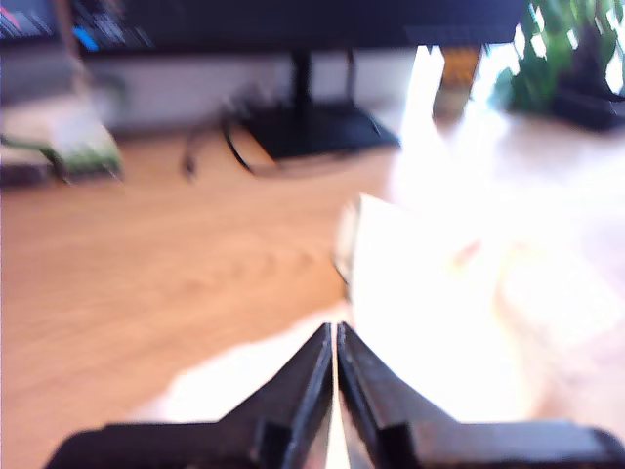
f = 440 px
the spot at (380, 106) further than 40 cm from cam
Yes
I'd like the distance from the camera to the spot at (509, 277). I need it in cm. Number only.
36.3
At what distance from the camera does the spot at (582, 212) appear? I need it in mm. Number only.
465
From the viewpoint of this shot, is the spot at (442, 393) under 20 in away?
Yes
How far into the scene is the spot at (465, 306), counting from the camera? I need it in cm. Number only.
32.7
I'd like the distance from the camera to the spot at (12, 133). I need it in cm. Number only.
39.5
